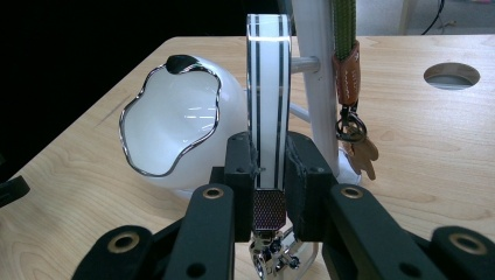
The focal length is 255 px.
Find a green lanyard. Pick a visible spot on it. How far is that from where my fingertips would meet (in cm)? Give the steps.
Where the fingertips would meet: pixel (267, 154), depth ≈ 11.2 cm
Green lanyard: pixel (344, 22), depth ≈ 12.3 cm
Ahead = object depth - fingertip depth = 12.3 - 11.2 = 1.1 cm
Right of the fingertips ≈ 3.9 cm
Down from the fingertips ≈ -6.4 cm
Total distance = √(ahead² + right² + down²) = √(1.1² + 3.9² + (-6.4)²) = 7.6 cm
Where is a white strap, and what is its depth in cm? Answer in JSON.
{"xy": [267, 99], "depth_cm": 9.0}
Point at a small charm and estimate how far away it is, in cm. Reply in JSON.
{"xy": [364, 156], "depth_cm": 19.1}
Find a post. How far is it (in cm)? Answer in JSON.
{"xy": [315, 70], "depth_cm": 14.5}
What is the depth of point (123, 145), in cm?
25.3
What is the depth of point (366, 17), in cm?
158.1
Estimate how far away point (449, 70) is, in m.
0.30
